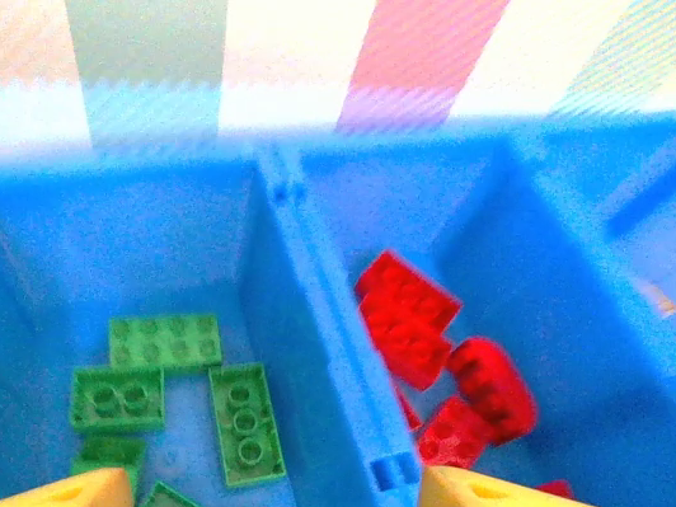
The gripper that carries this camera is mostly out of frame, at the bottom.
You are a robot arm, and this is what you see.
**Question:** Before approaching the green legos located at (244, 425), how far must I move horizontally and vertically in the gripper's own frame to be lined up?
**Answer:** 1.4 cm to the left, 11.0 cm down

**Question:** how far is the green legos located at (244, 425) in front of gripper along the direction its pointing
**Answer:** 15.4 cm

